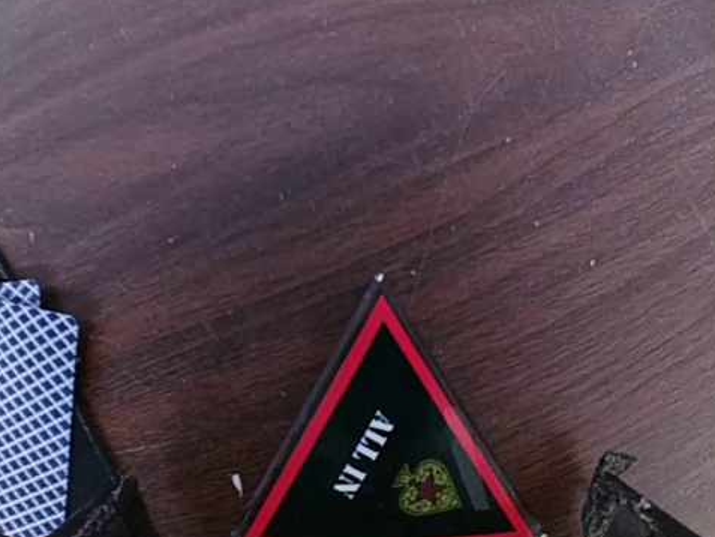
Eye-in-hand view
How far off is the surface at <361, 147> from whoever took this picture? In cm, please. 11.8 cm
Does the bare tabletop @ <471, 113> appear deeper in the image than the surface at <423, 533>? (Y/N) Y
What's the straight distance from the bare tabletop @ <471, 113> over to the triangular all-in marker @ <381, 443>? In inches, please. 3.1 in
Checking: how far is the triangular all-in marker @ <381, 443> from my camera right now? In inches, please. 3.8 in
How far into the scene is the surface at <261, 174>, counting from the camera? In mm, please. 118 mm
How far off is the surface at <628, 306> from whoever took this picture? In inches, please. 4.3 in
